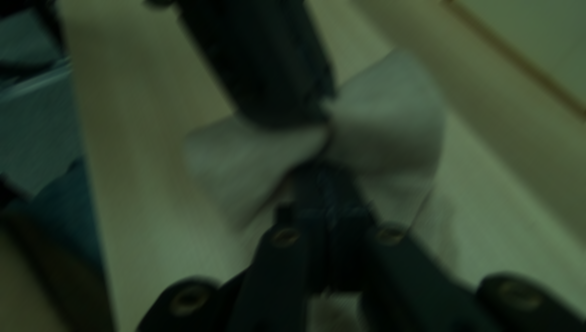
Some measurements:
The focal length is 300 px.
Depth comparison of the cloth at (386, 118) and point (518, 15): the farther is point (518, 15).
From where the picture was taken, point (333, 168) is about 84 mm away.
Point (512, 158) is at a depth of 128 mm.
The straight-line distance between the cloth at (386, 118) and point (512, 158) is 90 mm.
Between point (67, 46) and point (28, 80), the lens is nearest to point (67, 46).
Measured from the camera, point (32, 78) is 1085 mm away.
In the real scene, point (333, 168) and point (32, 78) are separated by 1420 mm, point to point.
